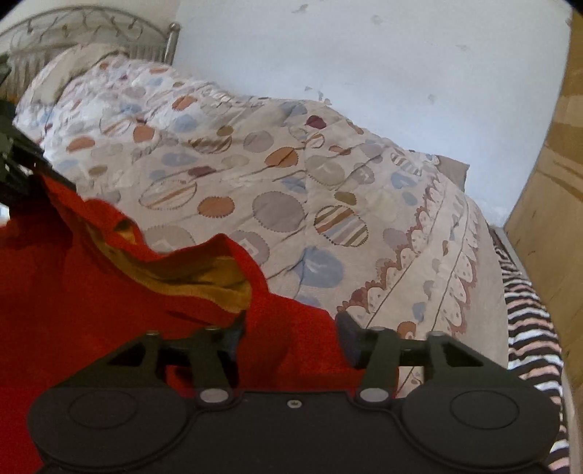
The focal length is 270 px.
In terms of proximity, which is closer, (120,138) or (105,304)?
(105,304)

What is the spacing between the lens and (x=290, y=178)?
40.1cm

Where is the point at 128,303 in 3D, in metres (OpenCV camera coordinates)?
(-0.114, 0.036, 0.160)

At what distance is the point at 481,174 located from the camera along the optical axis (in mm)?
1016

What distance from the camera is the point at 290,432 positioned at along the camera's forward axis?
0.147 feet

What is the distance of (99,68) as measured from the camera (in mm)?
591

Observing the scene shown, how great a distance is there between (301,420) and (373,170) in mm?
487

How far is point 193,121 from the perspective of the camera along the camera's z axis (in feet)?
1.585

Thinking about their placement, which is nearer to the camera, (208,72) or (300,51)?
(300,51)

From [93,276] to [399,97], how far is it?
1302 millimetres

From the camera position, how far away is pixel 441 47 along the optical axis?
2.734 ft

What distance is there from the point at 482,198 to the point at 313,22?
1.200 metres

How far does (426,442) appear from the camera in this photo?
1.48 inches

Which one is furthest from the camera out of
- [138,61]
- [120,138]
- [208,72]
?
[208,72]

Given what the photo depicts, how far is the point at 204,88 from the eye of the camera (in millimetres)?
556

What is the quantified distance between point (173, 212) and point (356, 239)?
23.4 centimetres

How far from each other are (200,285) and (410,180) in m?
0.442

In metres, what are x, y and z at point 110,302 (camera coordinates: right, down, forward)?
(-0.127, 0.035, 0.155)

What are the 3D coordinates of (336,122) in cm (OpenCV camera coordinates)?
(9.4, -28.9, 55.9)

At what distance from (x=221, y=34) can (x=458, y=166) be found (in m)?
1.481

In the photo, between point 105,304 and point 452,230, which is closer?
point 105,304

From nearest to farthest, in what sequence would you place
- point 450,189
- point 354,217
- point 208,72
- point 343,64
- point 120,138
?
point 354,217 < point 120,138 < point 450,189 < point 343,64 < point 208,72

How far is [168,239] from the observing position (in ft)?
0.877
